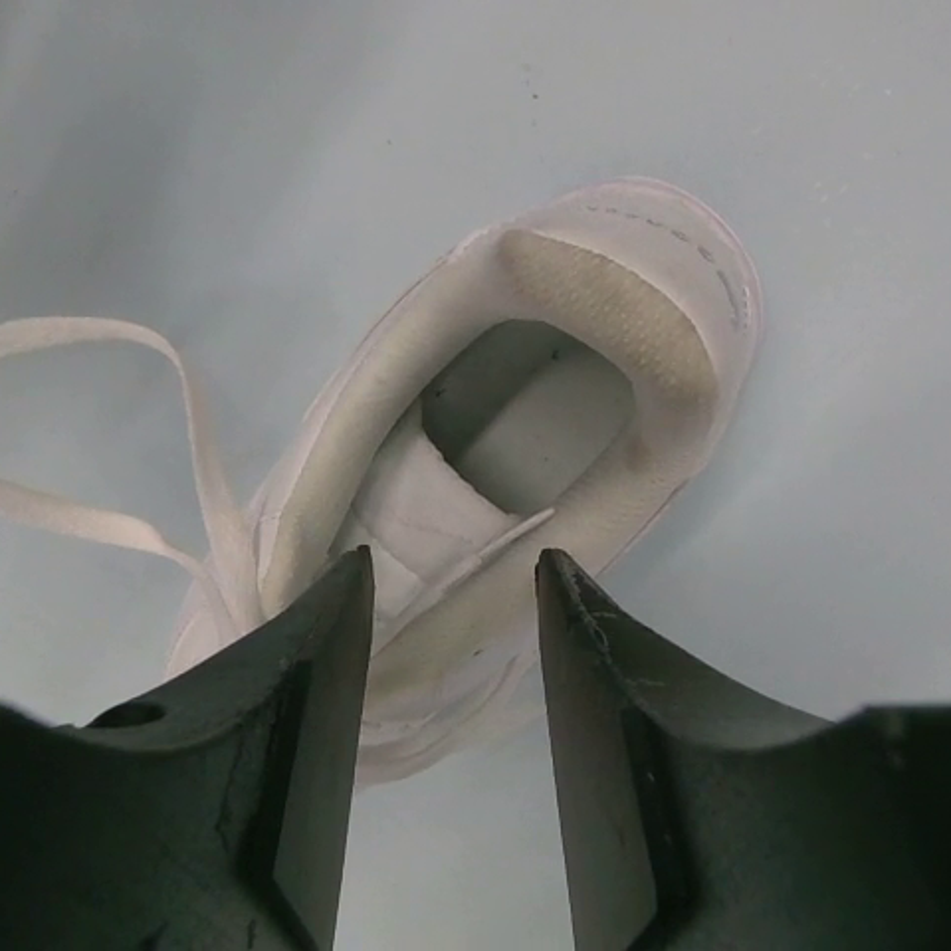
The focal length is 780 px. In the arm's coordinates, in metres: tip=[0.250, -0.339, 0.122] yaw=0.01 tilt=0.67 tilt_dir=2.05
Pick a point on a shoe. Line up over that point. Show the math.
Shoe: at (543, 391)
Spot straight below the gripper: (512, 511)
Error right in the image ≈ -0.003 m
Error up in the image ≈ 0.022 m
Image right, in the arm's axes = (cos(yaw), sin(yaw)) = (cos(0.01), sin(0.01)) = (1.000, 0.010)
Image up, in the arm's axes = (-sin(yaw), cos(yaw)) = (-0.010, 1.000)
Move = error right · image right + error up · image up = -0.003 · (1.000, 0.010) + 0.022 · (-0.010, 1.000) = (-0.003, 0.022) m
New position = tip + move = (0.250, -0.339) + (-0.003, 0.022) = (0.247, -0.317) m
Length of the move = √((-0.003)² + 0.022²) = 0.022 m
Lined up already (within 0.02 m)? 0.022 ≥ 0.02, so no
